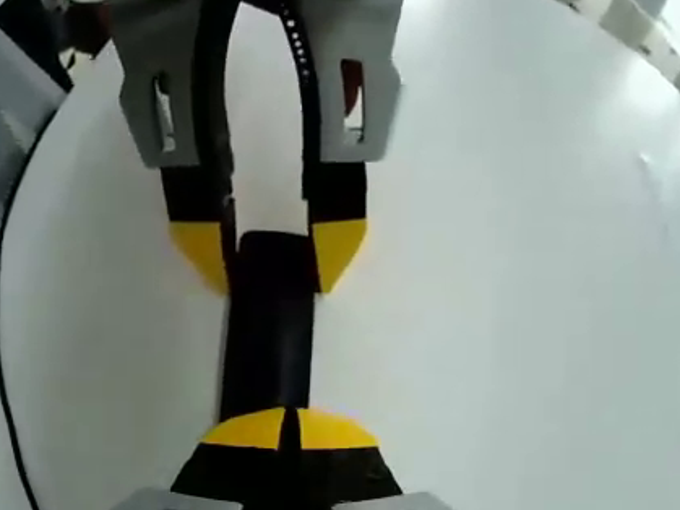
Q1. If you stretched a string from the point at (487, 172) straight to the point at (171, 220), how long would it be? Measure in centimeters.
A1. around 19.6 centimeters

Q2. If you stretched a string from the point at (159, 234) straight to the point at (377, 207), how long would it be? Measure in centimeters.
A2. around 12.1 centimeters

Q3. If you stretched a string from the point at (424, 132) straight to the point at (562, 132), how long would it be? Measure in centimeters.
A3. around 15.5 centimeters

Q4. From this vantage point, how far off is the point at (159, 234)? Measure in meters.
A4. around 0.166 meters

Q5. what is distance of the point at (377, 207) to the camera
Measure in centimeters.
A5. around 19.1 centimeters

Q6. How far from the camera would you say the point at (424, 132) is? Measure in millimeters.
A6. around 218 millimeters

